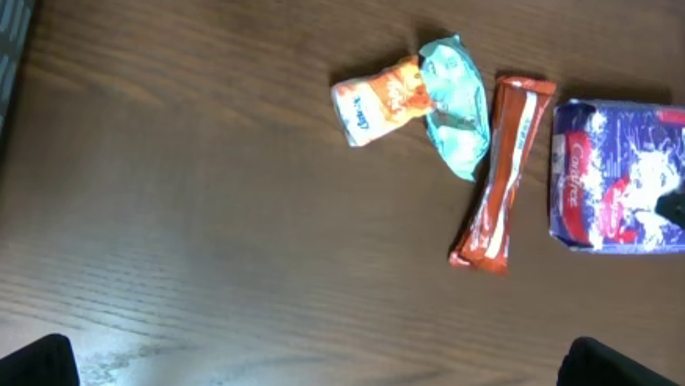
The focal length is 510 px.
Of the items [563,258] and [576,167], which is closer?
[576,167]

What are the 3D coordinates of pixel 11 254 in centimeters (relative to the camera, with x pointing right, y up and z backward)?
(-24.8, -4.7, -36.6)

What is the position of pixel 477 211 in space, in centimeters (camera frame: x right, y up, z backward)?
(11.5, -1.5, -44.4)

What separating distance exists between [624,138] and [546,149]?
0.067 meters

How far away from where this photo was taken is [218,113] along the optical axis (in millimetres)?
404

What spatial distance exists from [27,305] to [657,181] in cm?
52.2

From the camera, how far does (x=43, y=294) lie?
0.374 metres

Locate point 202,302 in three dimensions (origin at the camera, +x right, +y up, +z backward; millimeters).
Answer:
(-113, -88, -407)

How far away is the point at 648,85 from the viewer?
51.7cm

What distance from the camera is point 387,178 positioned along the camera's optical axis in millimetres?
446

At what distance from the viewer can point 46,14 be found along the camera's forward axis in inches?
14.40

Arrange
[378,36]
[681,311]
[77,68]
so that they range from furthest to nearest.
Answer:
[681,311] > [378,36] > [77,68]

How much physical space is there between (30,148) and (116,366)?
180mm

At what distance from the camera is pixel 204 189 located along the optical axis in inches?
15.89

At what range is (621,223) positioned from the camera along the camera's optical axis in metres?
0.444

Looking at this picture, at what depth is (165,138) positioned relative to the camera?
0.393 meters

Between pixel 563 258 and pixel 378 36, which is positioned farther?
pixel 563 258

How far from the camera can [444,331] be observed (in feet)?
1.529

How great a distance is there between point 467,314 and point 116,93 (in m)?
0.355

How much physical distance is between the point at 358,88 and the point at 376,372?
24.5 centimetres

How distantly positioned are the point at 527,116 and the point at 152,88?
1.044 feet

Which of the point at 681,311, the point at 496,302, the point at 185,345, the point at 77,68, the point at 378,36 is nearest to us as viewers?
the point at 77,68

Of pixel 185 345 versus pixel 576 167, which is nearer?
pixel 185 345
